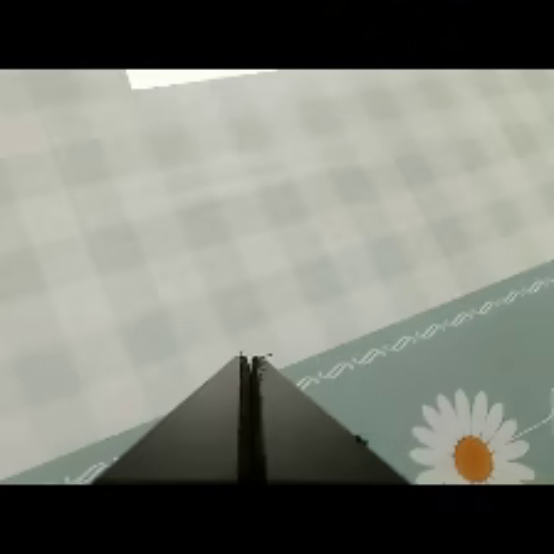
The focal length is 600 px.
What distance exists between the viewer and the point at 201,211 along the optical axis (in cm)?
50.0

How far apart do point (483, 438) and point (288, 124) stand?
332 mm

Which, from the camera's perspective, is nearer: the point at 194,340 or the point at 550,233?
the point at 194,340

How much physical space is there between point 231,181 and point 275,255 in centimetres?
7.6

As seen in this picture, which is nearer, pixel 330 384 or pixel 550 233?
pixel 330 384

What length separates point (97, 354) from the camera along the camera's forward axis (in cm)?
43.4

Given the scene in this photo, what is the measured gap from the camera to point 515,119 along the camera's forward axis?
663mm

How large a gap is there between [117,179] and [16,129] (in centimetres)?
8.6

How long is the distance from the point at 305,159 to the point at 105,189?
187 millimetres

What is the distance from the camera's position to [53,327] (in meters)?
0.43

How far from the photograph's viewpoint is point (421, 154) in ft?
1.97

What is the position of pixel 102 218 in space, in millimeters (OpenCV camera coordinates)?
(-123, -54, 469)

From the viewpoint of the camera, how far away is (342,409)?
481mm

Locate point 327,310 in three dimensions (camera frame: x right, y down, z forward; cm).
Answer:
(5.9, 2.0, 50.8)

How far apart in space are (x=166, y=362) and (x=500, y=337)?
1.034 feet

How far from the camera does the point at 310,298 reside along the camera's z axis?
507mm

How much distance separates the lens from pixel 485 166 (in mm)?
627

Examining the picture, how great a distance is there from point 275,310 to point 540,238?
12.32 inches

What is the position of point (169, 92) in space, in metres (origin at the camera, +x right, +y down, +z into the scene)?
(-0.078, -0.171, 0.523)

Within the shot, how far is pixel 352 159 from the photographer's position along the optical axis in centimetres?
57.0
